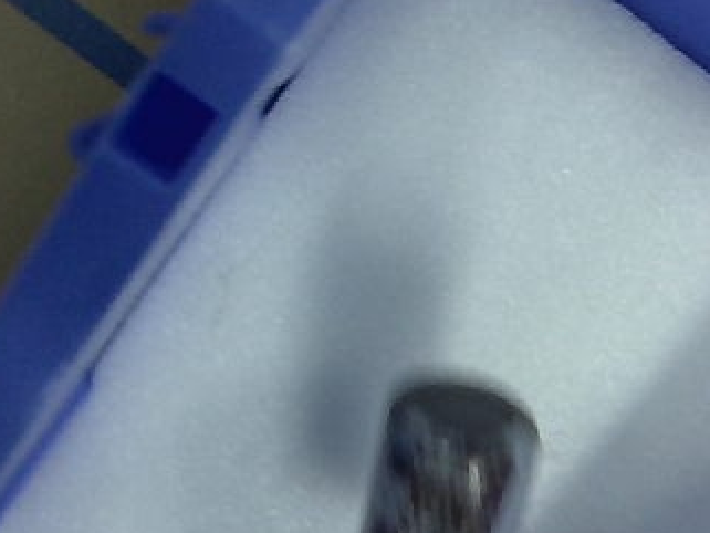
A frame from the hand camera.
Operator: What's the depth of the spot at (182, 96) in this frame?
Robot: 0.146 m
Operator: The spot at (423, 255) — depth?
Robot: 0.249 m
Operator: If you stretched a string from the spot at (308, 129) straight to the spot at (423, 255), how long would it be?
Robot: 0.041 m
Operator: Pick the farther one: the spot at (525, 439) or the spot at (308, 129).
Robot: the spot at (308, 129)
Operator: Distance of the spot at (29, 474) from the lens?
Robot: 0.258 m
